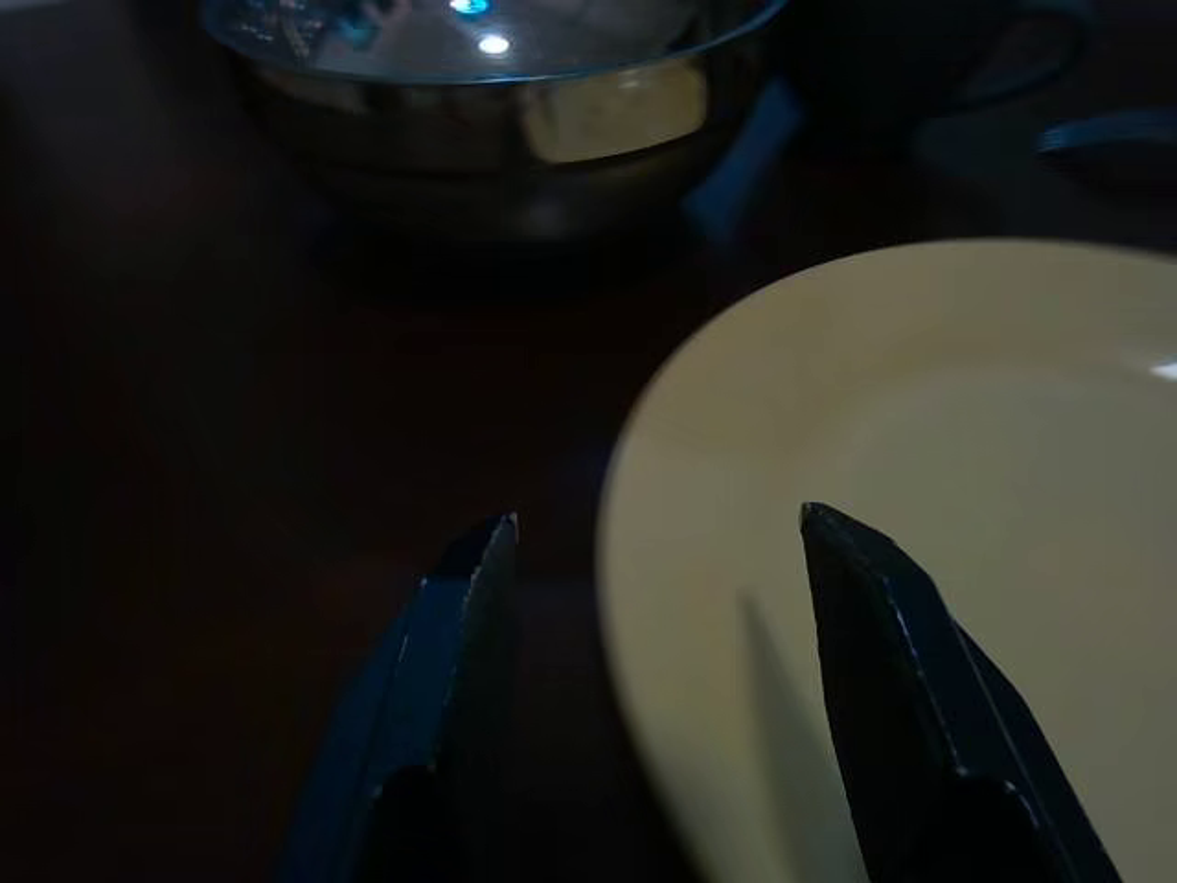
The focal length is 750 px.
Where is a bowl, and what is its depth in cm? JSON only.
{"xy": [480, 120], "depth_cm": 18.4}
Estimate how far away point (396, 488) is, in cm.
18.5
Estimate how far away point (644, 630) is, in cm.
12.7
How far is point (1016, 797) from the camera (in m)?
0.063
